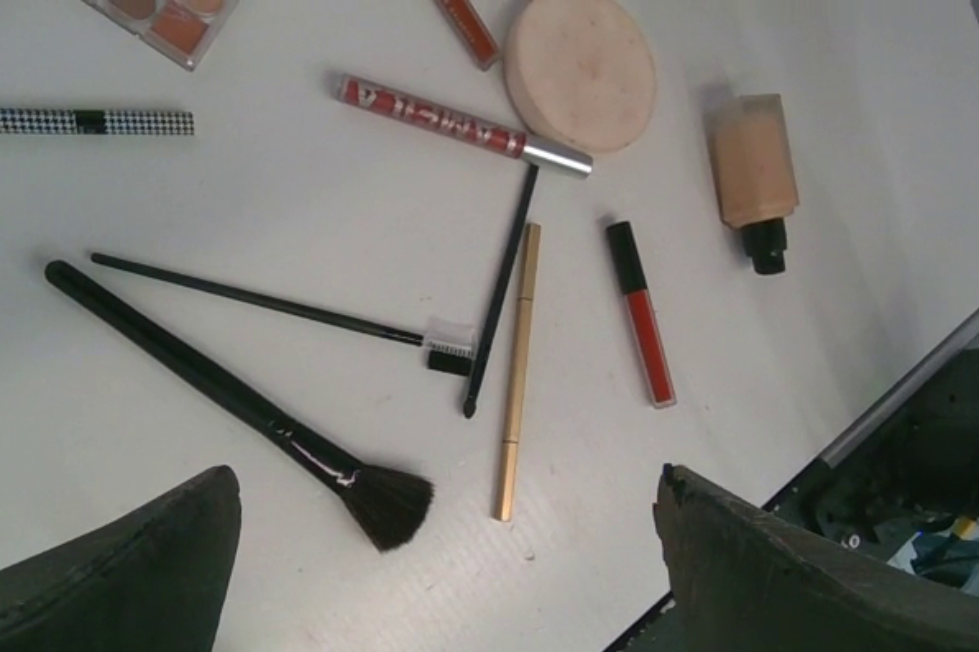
**Question:** Next, the distance between the pencil @ (534,229) and the tan bottle @ (753,160).
[A] 13.7 centimeters
[B] 6.3 centimeters
**Answer:** A

**Question:** What's the camera's distance to the tan bottle @ (753,160)?
[A] 39.2 centimeters
[B] 27.8 centimeters
**Answer:** A

**Question:** Let me know the length of the tan bottle @ (753,160).
[A] 9.9 centimeters
[B] 6.4 centimeters
**Answer:** A

